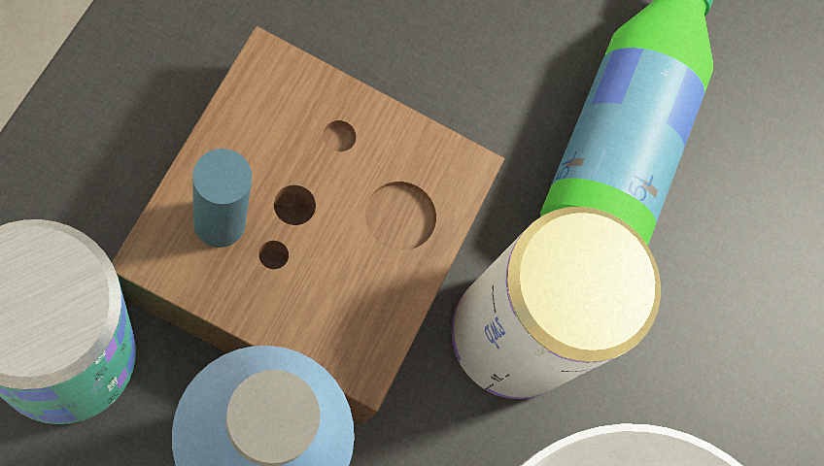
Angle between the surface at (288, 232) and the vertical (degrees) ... 90°
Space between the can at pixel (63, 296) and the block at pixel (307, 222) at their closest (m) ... 0.004 meters
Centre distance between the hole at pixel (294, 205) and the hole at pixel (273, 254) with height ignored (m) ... 0.026 meters
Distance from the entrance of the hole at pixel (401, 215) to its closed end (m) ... 0.006 meters
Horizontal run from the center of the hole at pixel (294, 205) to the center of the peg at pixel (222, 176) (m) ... 0.036 meters
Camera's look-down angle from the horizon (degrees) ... 71°
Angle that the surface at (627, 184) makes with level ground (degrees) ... 4°
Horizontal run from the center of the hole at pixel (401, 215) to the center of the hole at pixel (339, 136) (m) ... 0.048 meters
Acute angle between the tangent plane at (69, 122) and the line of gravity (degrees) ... 90°
